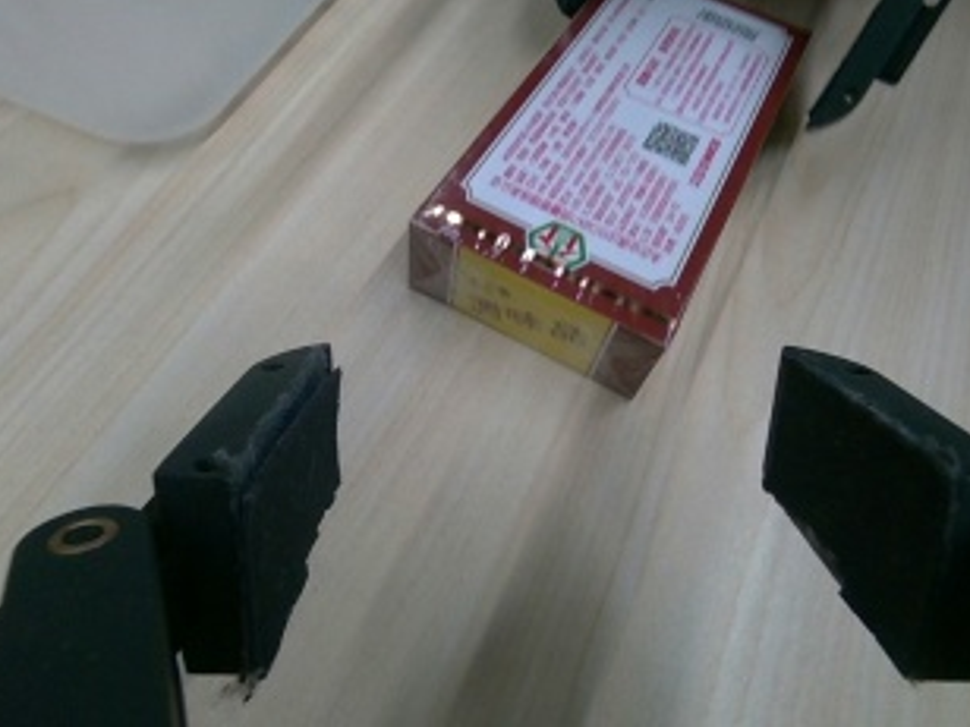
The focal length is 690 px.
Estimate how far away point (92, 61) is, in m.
0.186
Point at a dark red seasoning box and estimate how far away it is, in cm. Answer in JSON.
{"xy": [565, 228], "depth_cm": 14.6}
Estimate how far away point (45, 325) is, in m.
0.148
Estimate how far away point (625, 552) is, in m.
0.137
